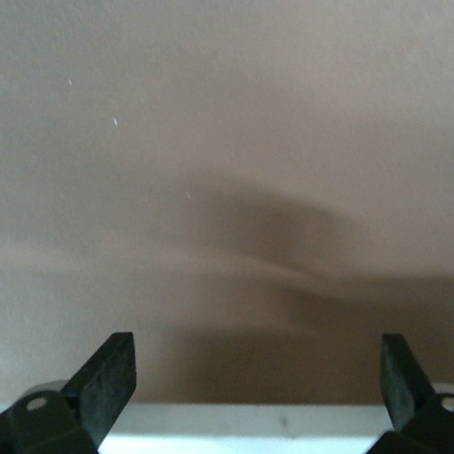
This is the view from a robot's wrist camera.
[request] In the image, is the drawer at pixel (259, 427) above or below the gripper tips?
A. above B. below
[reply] B.
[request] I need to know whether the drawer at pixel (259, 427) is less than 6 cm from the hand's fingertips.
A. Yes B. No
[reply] A.
